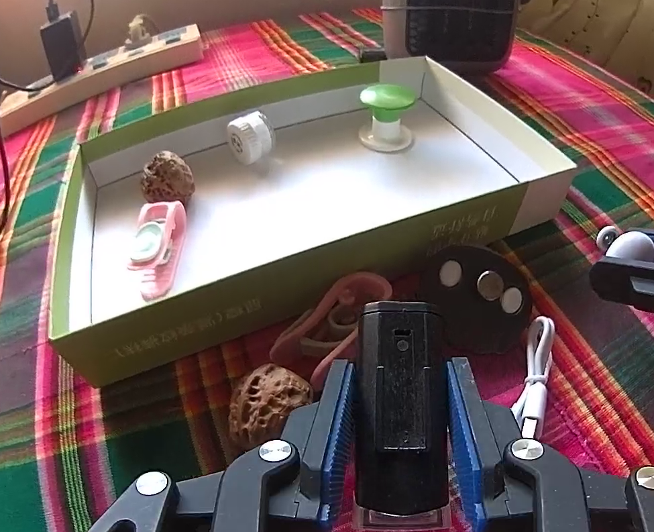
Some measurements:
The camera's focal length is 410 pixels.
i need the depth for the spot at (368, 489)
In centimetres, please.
around 9.1 cm
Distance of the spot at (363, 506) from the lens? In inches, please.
around 3.6 in
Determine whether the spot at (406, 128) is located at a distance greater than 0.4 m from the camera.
no
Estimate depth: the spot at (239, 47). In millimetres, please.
around 402 mm
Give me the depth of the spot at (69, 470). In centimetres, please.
around 12.5 cm
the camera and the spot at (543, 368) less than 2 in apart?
no
